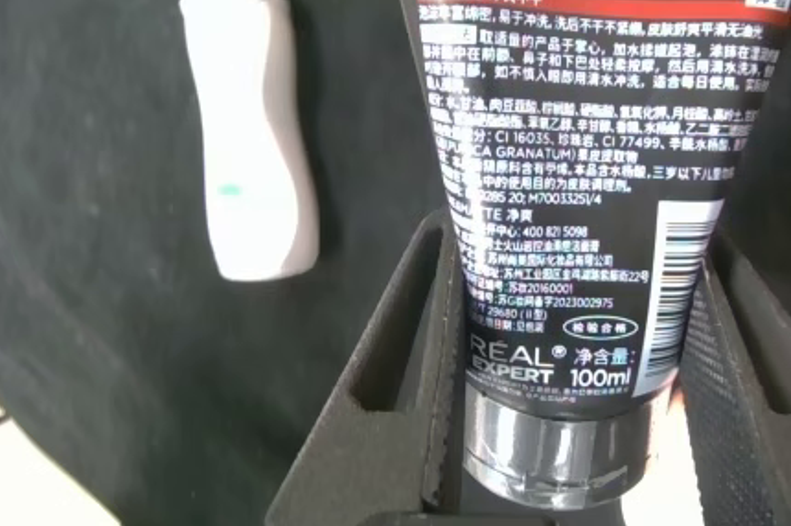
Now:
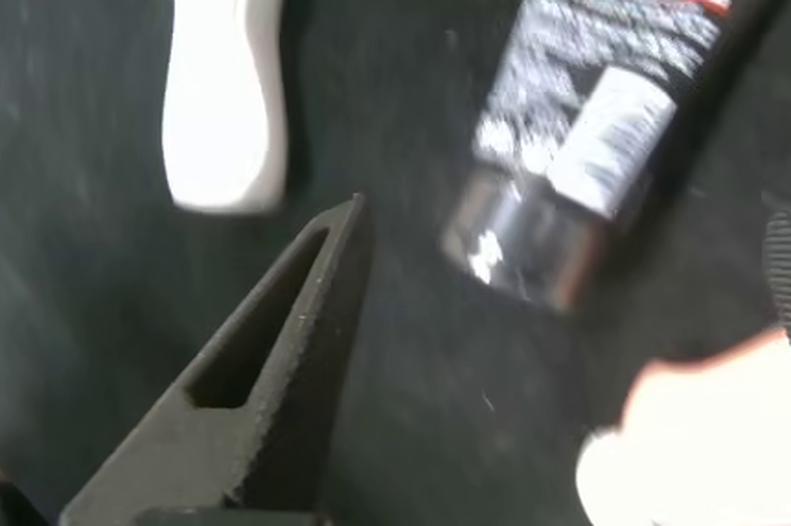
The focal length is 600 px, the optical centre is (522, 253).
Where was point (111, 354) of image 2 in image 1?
[197, 416]
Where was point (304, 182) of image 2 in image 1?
[336, 243]
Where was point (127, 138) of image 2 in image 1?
[185, 221]
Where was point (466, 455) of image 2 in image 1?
hidden
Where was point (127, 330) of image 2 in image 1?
[207, 393]
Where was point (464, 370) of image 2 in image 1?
hidden
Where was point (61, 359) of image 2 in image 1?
[157, 424]
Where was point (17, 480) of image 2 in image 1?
out of view
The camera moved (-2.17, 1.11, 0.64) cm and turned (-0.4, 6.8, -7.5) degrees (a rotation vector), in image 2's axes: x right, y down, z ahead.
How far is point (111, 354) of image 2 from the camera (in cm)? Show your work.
Match in image 1: (197, 416)
Lens distortion: small
With the camera's turn undone = (197, 416) rotated by (0.4, -6.8, 7.5) degrees = (79, 372)
Disparity in x = 79 − 111 = -32 px
Pixels from centre = 79 − 522 = -443 px
Depth = (focal length × move right − pixels from centre × move ahead) ÷ disparity = (600 × (-2.17) − (-443) × 0.64) ÷ (-32) = (-1302 − (-283.52)) ÷ (-32) = -1018.48 ÷ (-32) = 31.8 cm
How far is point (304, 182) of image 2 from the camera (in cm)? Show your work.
Match in image 1: (336, 243)
Lens distortion: small
With the camera's turn undone = (336, 243) rotated by (0.4, -6.8, 7.5) degrees = (258, 208)
Disparity in x = 258 − 304 = -46 px
Pixels from centre = 258 − 522 = -264 px
Depth = (focal length × move right − pixels from centre × move ahead) ÷ disparity = (600 × (-2.17) − (-264) × 0.64) ÷ (-46) = (-1302 − (-168.96)) ÷ (-46) = -1133.04 ÷ (-46) = 24.6 cm
